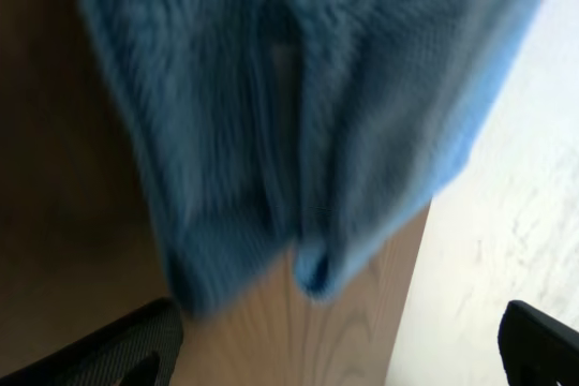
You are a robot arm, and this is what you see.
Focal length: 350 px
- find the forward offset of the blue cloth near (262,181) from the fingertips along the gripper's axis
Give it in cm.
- 2.3 centimeters
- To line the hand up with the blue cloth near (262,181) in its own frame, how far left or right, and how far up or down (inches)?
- left: 0.8 inches, up: 1.2 inches
